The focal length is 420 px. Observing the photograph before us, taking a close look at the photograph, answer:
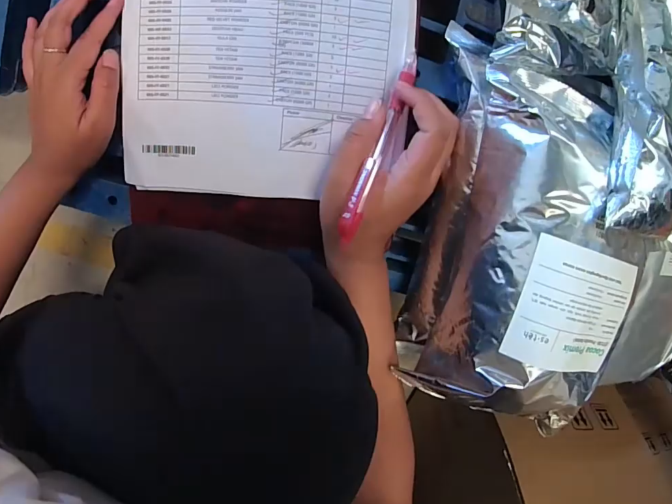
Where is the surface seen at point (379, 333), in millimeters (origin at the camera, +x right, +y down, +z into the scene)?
(35, 62, 318)

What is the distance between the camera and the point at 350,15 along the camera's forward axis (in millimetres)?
270

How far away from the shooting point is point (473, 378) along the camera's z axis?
0.898ft

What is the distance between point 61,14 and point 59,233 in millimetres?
376

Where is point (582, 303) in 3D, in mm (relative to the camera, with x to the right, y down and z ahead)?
(163, 34, 238)

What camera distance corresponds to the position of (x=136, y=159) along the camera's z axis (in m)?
0.297

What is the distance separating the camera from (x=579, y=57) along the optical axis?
267mm

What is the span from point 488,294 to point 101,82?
11.76 inches

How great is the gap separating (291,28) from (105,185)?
201 millimetres

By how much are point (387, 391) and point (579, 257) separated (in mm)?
171

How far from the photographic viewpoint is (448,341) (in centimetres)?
29.8

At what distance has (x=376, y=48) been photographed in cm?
28.2

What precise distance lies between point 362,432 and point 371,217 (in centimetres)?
16.0

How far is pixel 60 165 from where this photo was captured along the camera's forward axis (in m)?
0.252

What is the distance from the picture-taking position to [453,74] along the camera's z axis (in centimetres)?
29.4

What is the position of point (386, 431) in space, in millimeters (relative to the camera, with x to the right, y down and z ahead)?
(45, 139, 308)

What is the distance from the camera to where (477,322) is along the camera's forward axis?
274 millimetres
